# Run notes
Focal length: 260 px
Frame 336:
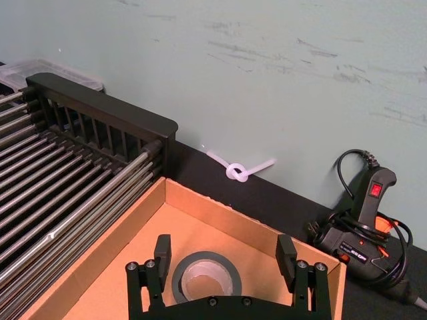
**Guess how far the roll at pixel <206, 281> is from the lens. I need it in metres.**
0.251 m.

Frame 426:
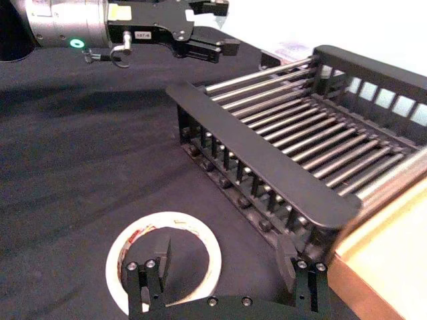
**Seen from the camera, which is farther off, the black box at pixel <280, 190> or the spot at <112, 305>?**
The spot at <112, 305>.

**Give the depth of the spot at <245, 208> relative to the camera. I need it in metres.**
0.259 m.

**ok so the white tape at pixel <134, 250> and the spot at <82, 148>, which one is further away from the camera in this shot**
The spot at <82, 148>.

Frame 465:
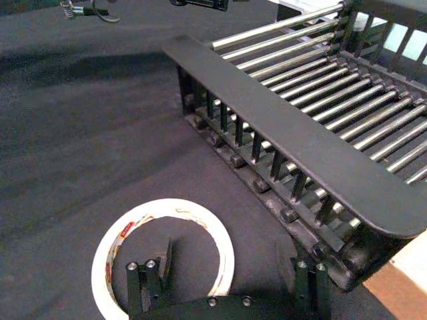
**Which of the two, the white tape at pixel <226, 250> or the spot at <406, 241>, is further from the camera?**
The white tape at pixel <226, 250>.

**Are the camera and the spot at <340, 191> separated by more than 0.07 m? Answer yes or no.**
Yes.

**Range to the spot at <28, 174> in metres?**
0.241 m.

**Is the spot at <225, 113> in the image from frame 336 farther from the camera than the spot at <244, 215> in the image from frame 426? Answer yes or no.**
Yes.

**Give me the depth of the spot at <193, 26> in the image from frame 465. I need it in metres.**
0.475 m.

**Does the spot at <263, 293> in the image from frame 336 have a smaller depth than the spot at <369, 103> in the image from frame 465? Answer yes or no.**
Yes.

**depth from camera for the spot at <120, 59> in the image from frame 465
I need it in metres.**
0.396 m.

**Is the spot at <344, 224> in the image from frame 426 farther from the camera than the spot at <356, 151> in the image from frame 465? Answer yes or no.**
Yes.

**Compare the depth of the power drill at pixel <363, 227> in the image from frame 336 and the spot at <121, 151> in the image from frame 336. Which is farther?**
The spot at <121, 151> in the image from frame 336.

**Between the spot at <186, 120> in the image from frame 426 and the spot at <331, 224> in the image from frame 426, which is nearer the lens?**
The spot at <331, 224> in the image from frame 426.

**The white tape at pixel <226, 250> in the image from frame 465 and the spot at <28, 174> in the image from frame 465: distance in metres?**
0.199 m.

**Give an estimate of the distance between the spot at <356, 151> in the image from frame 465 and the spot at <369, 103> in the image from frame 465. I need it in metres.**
0.204 m.

